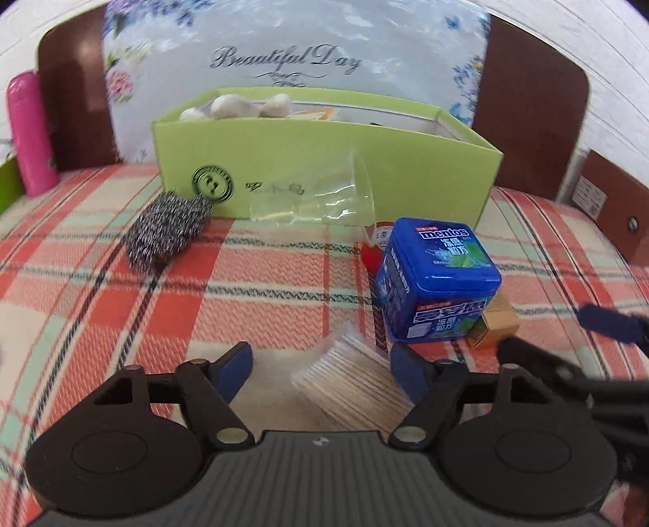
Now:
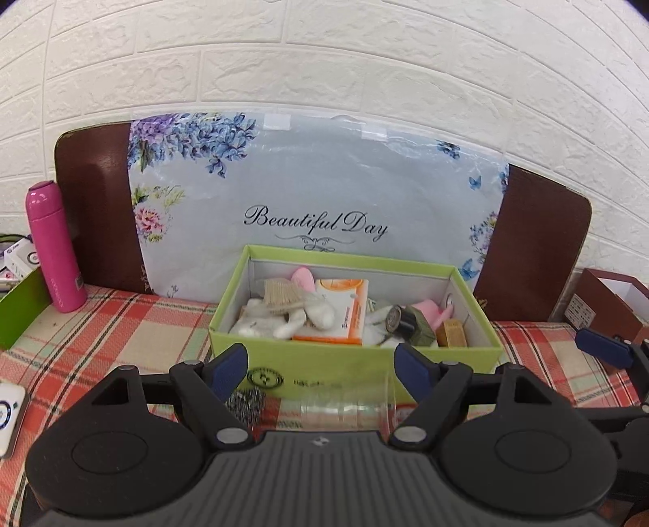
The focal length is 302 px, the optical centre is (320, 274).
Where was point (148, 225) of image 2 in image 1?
[119, 88]
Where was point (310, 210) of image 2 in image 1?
[278, 46]
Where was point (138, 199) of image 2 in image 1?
[110, 64]
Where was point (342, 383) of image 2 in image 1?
[303, 184]
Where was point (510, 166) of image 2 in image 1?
[491, 16]
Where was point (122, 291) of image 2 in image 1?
[93, 167]
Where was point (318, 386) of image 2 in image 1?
[275, 192]
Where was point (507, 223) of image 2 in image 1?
[496, 73]
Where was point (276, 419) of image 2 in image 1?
[225, 238]
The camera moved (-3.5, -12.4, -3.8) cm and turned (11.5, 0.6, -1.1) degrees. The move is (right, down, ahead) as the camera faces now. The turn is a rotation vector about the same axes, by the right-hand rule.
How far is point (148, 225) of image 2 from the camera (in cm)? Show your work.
In image 1: (119, 88)
Lens distortion: too large to triangulate
Depth by eye ~ 34.8 cm
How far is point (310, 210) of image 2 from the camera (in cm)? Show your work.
In image 1: (278, 46)
Lens distortion: too large to triangulate
Depth by eye ~ 34.8 cm
